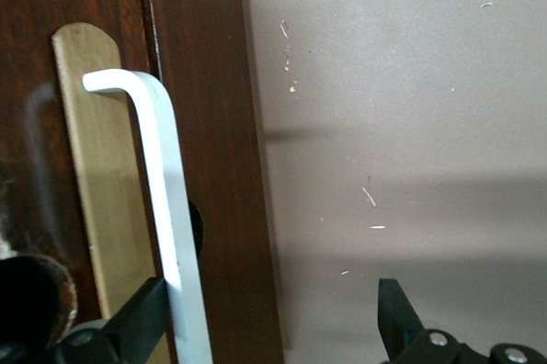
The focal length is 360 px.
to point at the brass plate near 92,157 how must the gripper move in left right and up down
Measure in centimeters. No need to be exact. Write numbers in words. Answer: left by seven centimetres / up by six centimetres
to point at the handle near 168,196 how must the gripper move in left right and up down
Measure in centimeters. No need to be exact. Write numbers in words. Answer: left by four centimetres / up by five centimetres
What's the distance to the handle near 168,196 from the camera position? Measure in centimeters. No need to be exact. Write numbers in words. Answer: fourteen centimetres
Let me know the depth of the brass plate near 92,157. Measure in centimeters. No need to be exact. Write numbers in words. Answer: fourteen centimetres
